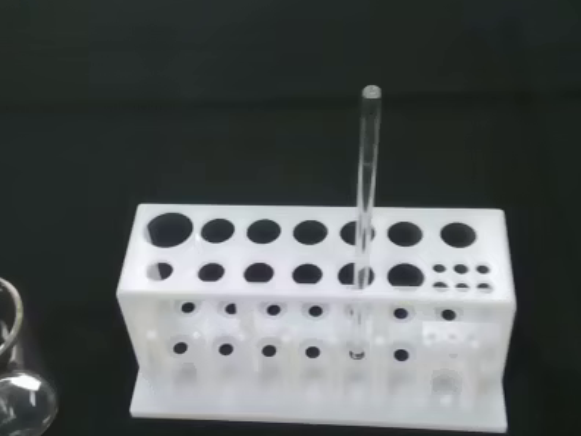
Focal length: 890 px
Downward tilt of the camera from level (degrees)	48°
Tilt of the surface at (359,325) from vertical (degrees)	10°
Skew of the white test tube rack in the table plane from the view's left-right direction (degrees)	4°
